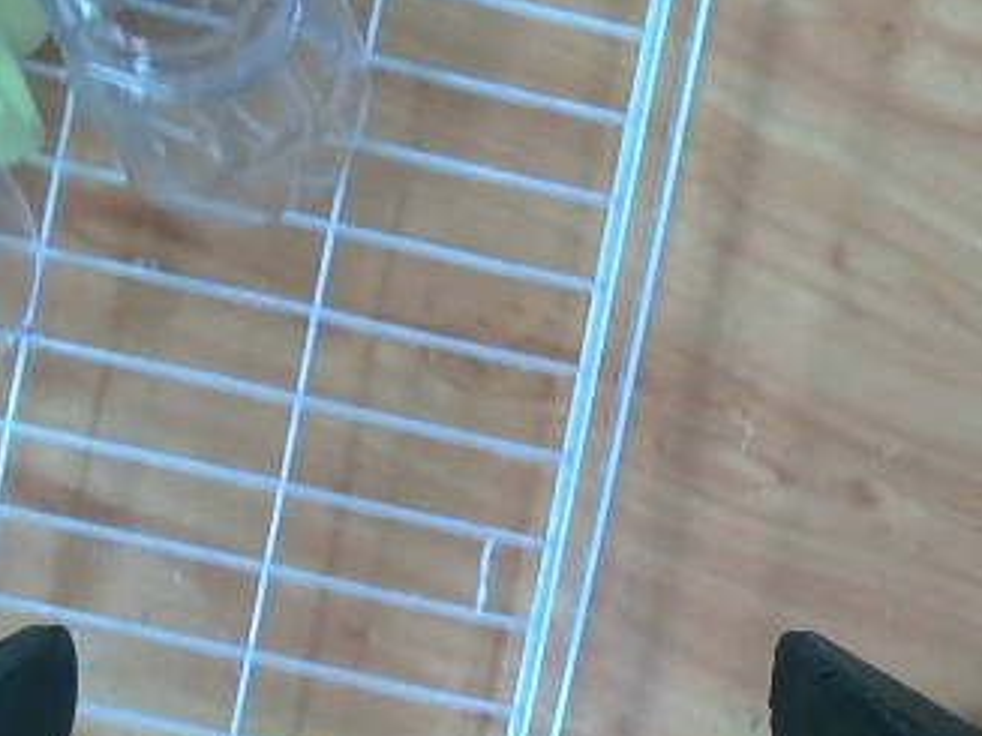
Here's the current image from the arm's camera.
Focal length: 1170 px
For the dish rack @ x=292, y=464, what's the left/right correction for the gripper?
Left by 0.053 m.
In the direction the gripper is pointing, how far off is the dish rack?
0.188 m.
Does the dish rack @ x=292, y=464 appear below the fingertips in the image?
No.
